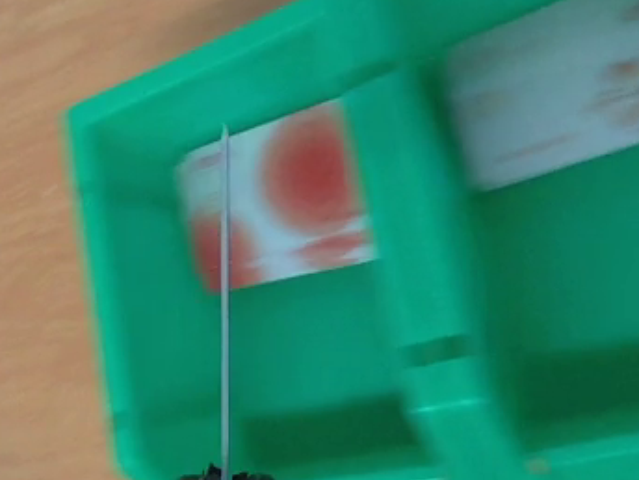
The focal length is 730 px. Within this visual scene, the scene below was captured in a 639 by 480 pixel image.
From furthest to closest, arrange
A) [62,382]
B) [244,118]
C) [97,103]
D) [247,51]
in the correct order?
[62,382], [244,118], [97,103], [247,51]

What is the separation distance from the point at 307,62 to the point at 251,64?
0.021 m

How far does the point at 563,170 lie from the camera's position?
0.284 m

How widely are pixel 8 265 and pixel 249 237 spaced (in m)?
0.161

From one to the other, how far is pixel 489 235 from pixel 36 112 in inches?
9.91

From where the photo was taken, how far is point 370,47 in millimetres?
235

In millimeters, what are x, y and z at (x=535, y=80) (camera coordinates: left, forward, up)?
(-75, 271, 56)

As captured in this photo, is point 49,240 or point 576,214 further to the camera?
point 49,240

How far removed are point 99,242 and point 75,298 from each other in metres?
0.110

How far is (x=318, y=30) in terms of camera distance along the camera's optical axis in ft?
0.803

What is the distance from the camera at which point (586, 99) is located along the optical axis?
0.870 ft

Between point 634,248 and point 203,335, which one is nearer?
point 634,248

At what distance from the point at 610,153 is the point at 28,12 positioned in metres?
0.312

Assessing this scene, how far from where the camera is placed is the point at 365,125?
0.763 ft

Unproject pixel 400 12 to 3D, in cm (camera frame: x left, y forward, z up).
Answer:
(-2.6, 24.7, 7.5)

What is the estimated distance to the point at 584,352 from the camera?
27.4 cm

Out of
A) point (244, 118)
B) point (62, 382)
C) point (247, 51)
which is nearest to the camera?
point (247, 51)

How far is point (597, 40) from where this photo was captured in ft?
0.872

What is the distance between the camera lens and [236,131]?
0.311 metres

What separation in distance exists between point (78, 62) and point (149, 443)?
0.221 m

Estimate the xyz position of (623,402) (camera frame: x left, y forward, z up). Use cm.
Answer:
(-10.4, 26.7, -5.7)

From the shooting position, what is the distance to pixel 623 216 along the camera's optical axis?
0.275m

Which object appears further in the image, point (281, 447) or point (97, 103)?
point (281, 447)
